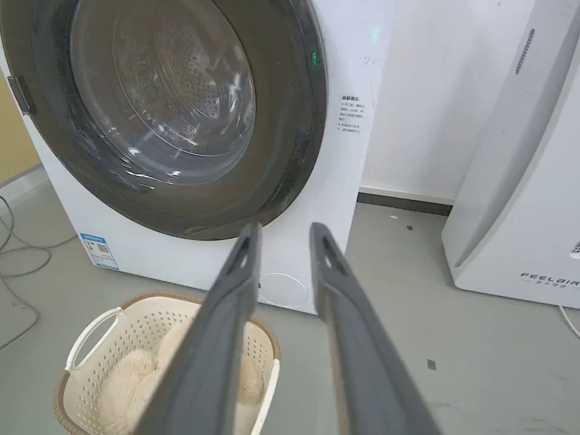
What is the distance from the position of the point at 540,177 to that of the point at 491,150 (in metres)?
0.140

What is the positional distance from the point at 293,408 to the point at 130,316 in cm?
33.3

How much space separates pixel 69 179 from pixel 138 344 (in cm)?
34.7

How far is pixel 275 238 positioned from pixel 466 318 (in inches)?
19.64

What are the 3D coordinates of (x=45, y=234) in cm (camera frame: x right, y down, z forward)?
(-74.5, 5.1, 85.9)

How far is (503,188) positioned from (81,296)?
3.164 feet

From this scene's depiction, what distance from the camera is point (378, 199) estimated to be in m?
1.005

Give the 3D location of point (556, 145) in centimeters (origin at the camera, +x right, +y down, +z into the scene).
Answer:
(43.6, -11.7, 48.0)

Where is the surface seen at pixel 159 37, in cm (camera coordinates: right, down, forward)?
(-18.7, -25.9, 40.7)

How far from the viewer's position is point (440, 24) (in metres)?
0.686

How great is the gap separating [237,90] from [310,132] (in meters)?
0.146

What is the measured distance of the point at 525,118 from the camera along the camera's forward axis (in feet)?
1.709

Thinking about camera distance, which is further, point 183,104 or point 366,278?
point 366,278

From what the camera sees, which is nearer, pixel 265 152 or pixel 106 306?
pixel 265 152

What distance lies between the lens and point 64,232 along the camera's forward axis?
86.4cm

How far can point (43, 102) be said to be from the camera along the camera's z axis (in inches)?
17.21

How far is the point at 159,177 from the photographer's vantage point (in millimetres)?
505

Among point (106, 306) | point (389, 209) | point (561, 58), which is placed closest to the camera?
point (561, 58)

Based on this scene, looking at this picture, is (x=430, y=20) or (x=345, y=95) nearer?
(x=345, y=95)

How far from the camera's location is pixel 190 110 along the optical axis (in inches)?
18.60

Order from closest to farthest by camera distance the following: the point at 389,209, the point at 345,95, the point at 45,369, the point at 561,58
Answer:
the point at 345,95 < the point at 561,58 < the point at 45,369 < the point at 389,209

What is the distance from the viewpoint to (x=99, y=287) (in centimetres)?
70.6

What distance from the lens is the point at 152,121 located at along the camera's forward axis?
500 mm
